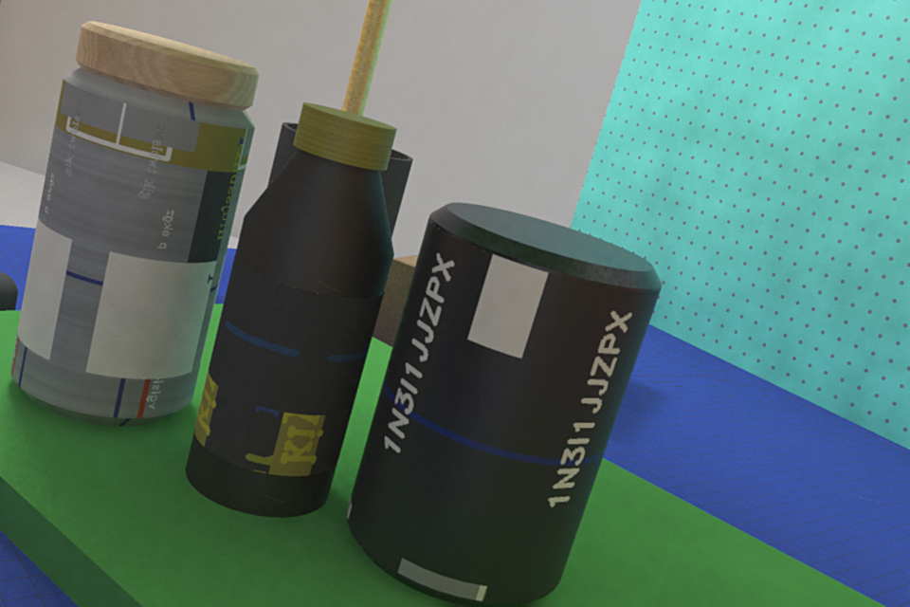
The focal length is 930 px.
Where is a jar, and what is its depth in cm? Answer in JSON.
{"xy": [133, 227], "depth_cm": 30.3}
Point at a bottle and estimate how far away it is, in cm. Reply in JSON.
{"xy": [297, 321], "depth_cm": 28.1}
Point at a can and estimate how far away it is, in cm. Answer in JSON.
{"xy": [498, 404], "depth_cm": 26.1}
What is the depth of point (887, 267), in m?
0.697
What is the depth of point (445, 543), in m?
0.272
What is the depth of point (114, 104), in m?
0.294
